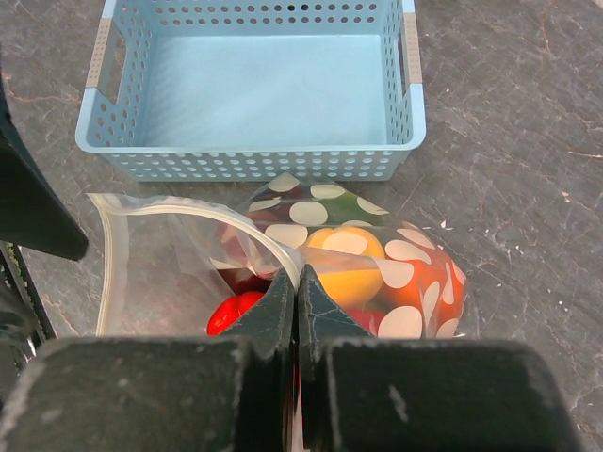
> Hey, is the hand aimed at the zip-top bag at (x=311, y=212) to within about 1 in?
No.
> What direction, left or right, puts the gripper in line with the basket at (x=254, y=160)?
Left for the basket at (x=254, y=160).
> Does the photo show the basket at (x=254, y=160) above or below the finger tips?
The basket at (x=254, y=160) appears above the finger tips in the photo.
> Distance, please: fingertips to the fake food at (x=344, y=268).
It measures 7.0 cm.
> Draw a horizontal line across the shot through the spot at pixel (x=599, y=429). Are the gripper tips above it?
Yes.
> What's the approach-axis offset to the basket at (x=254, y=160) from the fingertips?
17.5 cm more.
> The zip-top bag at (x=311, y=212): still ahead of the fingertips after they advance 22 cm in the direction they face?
No.
